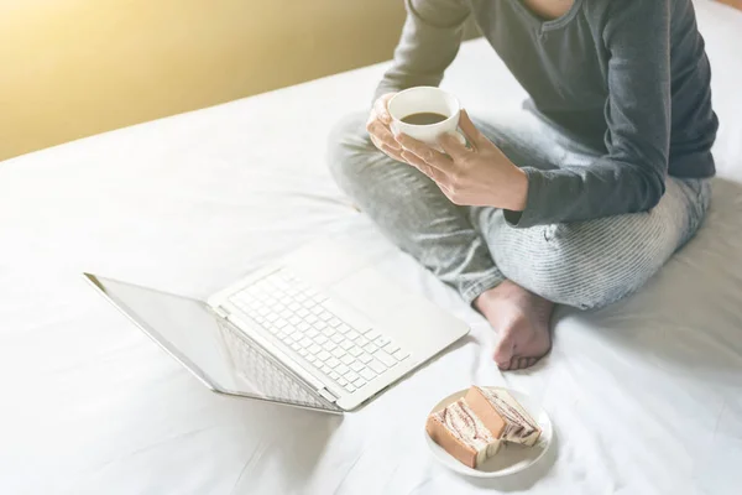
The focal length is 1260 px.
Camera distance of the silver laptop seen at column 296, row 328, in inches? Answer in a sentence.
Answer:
Along the camera's viewing axis, the silver laptop seen at column 296, row 328 is 70.9 inches out.
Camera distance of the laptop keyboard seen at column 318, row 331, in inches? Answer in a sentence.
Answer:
Along the camera's viewing axis, the laptop keyboard seen at column 318, row 331 is 70.5 inches out.
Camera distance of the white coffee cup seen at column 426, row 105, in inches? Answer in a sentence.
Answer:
Along the camera's viewing axis, the white coffee cup seen at column 426, row 105 is 63.0 inches out.
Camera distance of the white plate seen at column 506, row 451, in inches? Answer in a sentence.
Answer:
Along the camera's viewing axis, the white plate seen at column 506, row 451 is 62.1 inches out.
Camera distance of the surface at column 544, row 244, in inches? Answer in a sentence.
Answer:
Along the camera's viewing axis, the surface at column 544, row 244 is 68.7 inches out.
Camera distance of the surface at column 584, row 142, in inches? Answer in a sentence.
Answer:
Along the camera's viewing axis, the surface at column 584, row 142 is 74.2 inches out.
